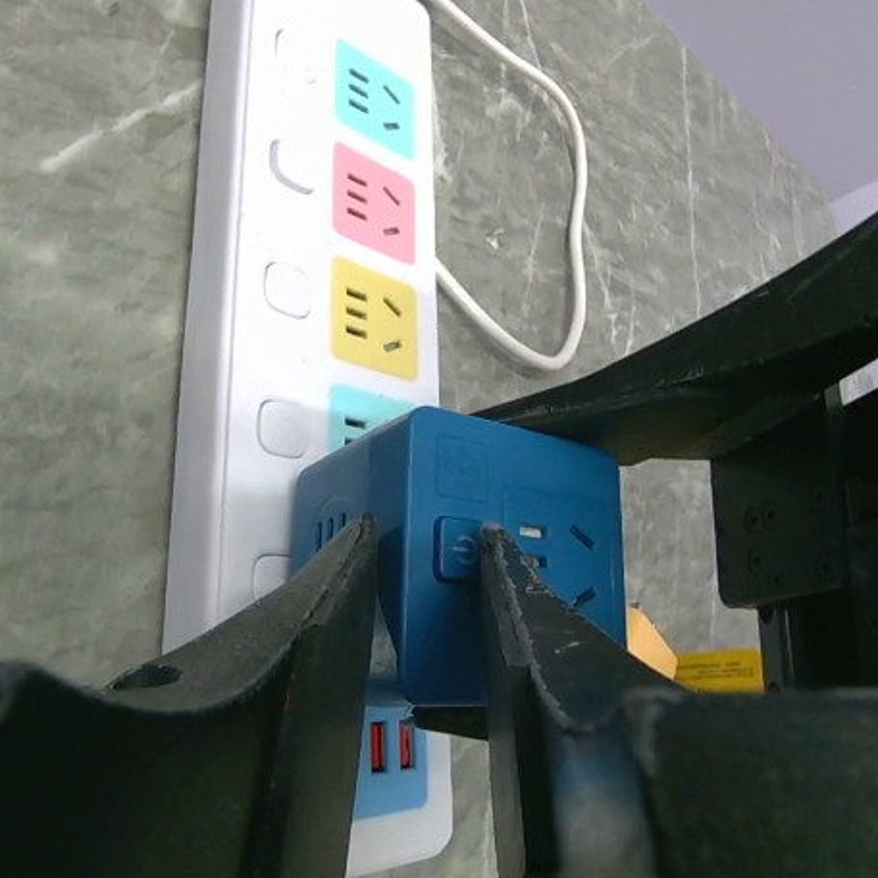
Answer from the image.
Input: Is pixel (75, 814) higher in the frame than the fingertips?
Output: no
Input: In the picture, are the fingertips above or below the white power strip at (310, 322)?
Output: below
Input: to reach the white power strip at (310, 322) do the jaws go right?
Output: no
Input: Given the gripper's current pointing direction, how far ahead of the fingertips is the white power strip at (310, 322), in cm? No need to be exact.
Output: approximately 9 cm
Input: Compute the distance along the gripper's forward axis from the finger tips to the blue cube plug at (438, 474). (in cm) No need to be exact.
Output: approximately 1 cm
